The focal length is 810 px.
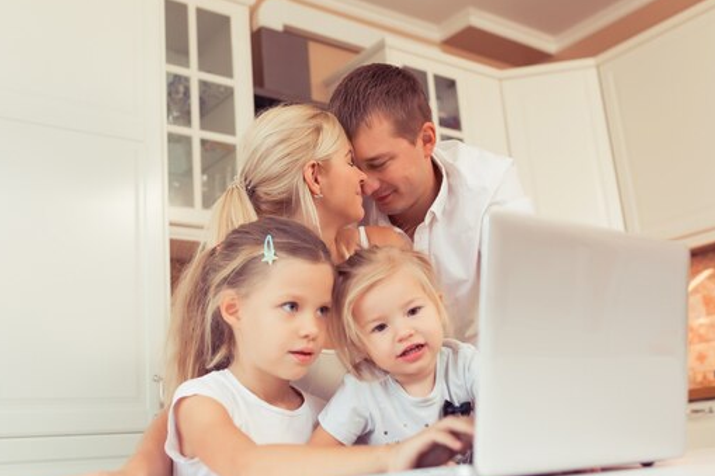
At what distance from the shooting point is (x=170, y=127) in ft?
8.47

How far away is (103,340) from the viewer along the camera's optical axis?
1.89 meters

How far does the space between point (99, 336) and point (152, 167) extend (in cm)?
46

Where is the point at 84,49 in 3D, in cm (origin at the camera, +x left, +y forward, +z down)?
(69, 204, -48)

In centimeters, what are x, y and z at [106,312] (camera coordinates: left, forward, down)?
(60, 191, 18)

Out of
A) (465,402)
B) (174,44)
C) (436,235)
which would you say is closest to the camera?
(465,402)

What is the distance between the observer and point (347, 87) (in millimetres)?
1574

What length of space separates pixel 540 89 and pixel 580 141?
0.96 feet

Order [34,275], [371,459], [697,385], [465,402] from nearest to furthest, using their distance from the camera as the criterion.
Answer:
[371,459] < [465,402] < [34,275] < [697,385]

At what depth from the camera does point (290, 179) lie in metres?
1.36

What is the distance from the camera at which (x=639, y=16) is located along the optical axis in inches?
149

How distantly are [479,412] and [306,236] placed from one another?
58 centimetres

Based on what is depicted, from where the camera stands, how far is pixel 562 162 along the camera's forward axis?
3461 millimetres

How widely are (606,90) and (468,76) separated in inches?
23.9

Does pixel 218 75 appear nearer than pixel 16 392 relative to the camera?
No

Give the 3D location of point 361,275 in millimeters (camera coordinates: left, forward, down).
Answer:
(-5, 1025, 48)

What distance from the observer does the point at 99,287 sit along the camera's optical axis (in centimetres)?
192

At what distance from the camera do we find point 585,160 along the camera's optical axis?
11.3 ft

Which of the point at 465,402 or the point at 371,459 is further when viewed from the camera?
the point at 465,402

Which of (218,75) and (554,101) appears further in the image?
(554,101)

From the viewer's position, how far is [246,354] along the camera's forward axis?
1.04 meters

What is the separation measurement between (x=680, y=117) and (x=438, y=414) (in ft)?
8.52

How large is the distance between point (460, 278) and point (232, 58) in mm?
1645
